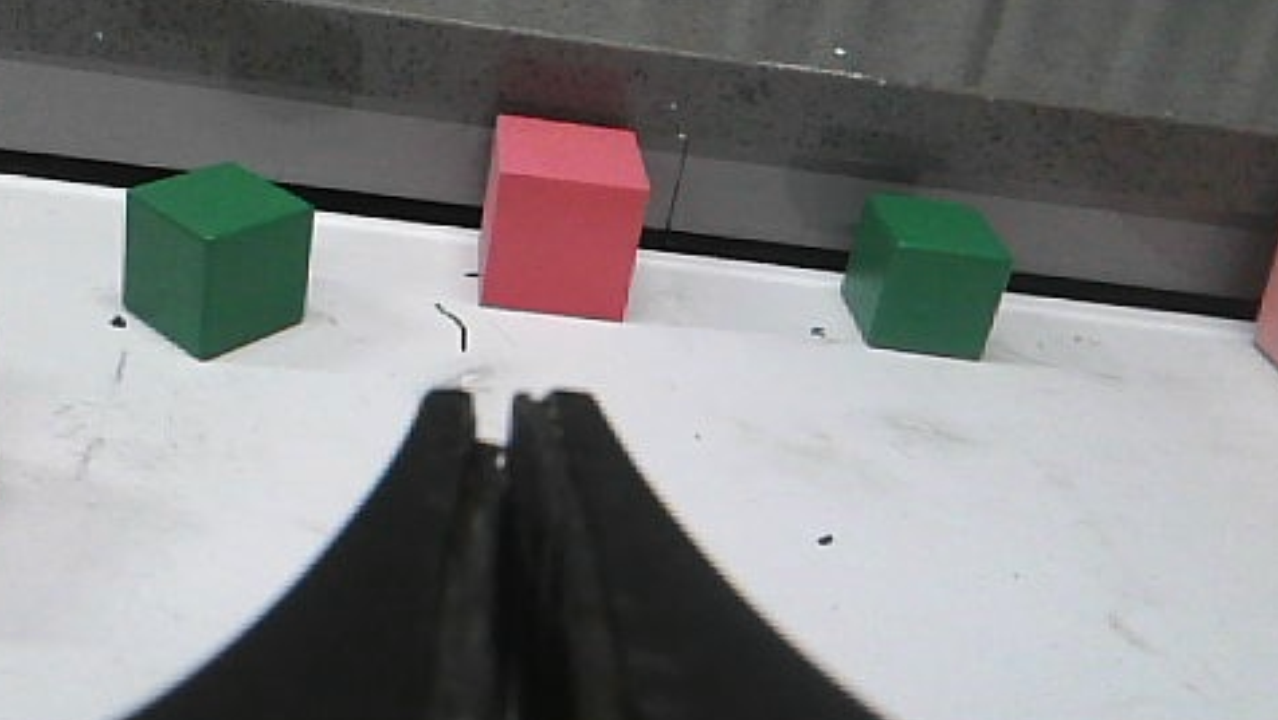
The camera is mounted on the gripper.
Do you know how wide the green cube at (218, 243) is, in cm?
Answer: 6.4
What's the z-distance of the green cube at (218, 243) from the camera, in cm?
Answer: 44.6
